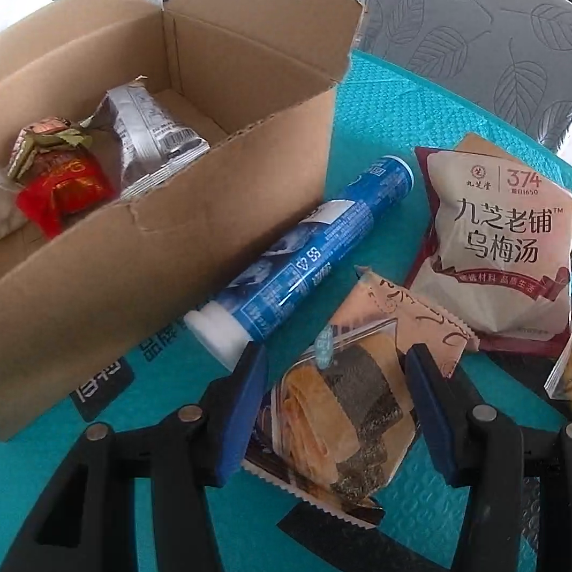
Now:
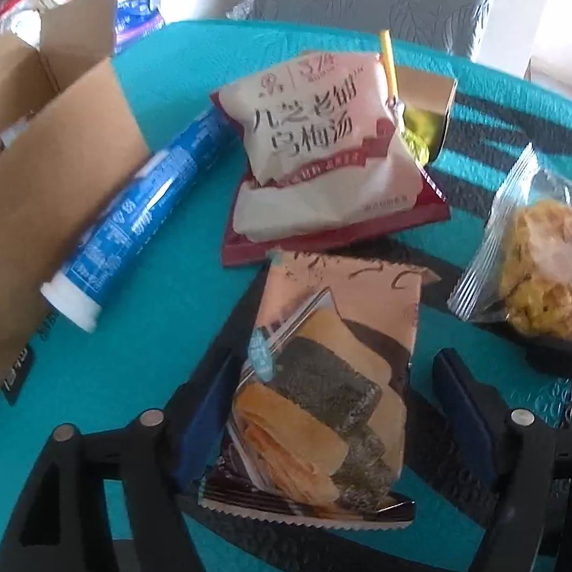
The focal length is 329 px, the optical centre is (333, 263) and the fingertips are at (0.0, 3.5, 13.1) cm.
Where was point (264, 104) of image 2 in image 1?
[470, 195]
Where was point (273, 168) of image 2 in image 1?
[459, 260]
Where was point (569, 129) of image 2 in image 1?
out of view
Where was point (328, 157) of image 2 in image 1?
[505, 272]
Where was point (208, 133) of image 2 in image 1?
[387, 193]
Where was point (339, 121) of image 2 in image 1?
[526, 246]
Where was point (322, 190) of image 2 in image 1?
[491, 300]
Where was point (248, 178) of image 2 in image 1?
[430, 259]
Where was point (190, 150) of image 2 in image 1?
[373, 208]
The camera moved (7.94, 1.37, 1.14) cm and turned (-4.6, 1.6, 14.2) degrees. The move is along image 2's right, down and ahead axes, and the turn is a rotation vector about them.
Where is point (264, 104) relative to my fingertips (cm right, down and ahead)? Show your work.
Same point in image 1: (470, 195)
Lens distortion: too large to triangulate
Depth ≈ 14.0 cm
Right of the camera ≈ -3.2 cm
Down from the camera ≈ -7.5 cm
Offset = (right, down, depth) - fingertips = (-3.2, -7.5, 14.0) - (0.0, 3.5, 13.1) = (-3.2, -11.0, 0.9) cm
Would the fingertips close on that exact spot? no
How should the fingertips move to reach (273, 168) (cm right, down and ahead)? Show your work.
Same point in image 1: (459, 260)
Lens distortion: small
With the camera's turn undone = (459, 260) rotated by (4.6, -1.6, -14.2) degrees = (442, 204)
Disparity in x = 442 - 273 = 169 px
Pixels from centre = 442 - 333 = 109 px
Depth = (focal length × move right - pixels from centre × move ahead) / disparity = (329 × 7.94 - 109 × 1.14) / 169 = (2612.26 - 124.26) / 169 = 2488 / 169 = 14.7 cm
Right of the camera ≈ -2.8 cm
Down from the camera ≈ -4.4 cm
Offset = (right, down, depth) - fingertips = (-2.8, -4.4, 14.7) - (0.0, 3.5, 13.1) = (-2.8, -7.9, 1.6) cm
Would the fingertips close on that exact spot? no
